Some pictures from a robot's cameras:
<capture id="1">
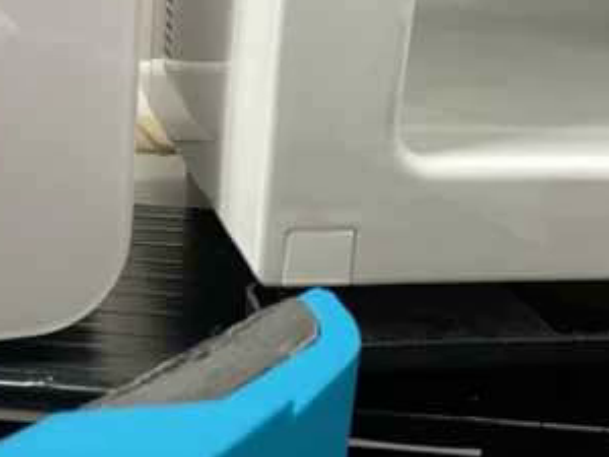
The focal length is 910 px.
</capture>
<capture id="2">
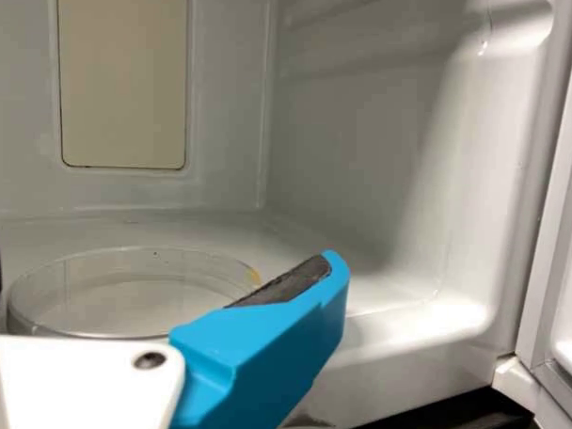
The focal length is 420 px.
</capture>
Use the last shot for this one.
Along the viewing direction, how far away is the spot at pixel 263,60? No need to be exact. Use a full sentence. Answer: Measured from the camera, the spot at pixel 263,60 is 36 cm away.
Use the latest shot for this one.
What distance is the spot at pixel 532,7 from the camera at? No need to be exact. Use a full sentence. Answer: The spot at pixel 532,7 appears at a camera distance of 17 cm.
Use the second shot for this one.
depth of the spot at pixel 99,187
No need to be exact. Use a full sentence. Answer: Measured from the camera, the spot at pixel 99,187 is 33 cm away.
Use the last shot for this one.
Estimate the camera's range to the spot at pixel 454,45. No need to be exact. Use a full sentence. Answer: Along the camera's viewing axis, the spot at pixel 454,45 is 20 cm out.
